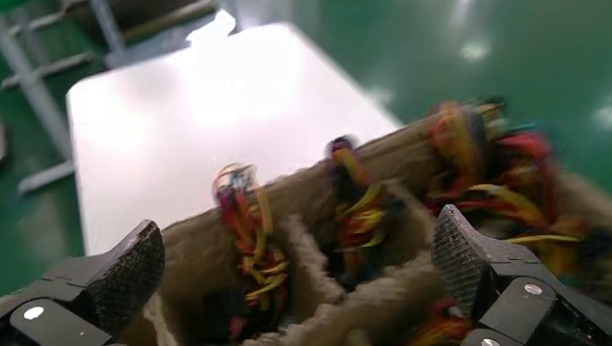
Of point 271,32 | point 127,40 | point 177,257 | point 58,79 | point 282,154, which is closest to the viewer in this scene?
point 177,257

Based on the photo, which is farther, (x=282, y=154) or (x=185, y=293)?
(x=282, y=154)

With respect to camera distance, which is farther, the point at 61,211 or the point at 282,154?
the point at 61,211

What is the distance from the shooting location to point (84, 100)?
96.4 centimetres

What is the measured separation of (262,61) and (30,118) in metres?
1.711

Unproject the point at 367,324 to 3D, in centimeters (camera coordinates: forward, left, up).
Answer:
(29.5, -4.3, -10.6)

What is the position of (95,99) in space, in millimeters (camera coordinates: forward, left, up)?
(968, 502, 175)

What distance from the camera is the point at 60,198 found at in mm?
1652

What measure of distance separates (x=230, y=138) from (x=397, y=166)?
0.530 metres

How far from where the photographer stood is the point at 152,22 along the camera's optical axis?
5.395 ft

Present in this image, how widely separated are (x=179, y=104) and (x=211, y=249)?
2.267 feet

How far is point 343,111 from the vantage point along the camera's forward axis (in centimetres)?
87.5

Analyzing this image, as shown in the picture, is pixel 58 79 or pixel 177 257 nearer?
pixel 177 257

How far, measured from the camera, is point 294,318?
33.7 cm

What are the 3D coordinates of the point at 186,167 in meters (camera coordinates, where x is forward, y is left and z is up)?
(0.782, 0.227, 0.011)

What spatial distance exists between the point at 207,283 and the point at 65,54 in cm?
274.0

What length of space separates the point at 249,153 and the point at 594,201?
0.584m

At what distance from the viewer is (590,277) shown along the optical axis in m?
0.303

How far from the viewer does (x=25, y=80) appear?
1.396 m

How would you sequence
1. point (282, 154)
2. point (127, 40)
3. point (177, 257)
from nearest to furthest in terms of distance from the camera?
point (177, 257) → point (282, 154) → point (127, 40)

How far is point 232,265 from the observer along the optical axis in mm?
331

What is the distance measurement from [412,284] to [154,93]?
84.8 cm

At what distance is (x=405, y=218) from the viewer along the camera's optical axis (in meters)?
0.322
